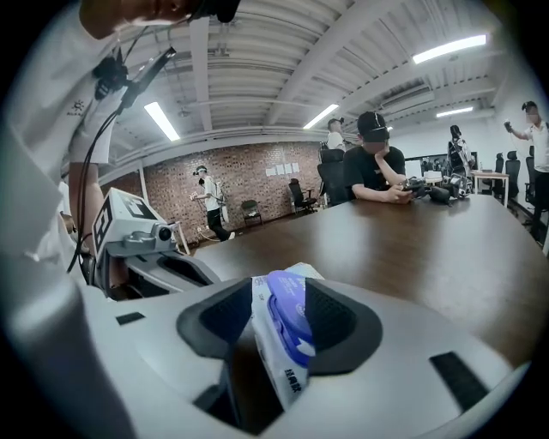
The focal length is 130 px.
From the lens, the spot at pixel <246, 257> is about 0.33 m away.
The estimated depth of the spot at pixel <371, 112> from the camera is 0.50 m.
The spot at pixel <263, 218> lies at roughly 3.82 m from the camera.
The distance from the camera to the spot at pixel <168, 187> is 2.75 m.
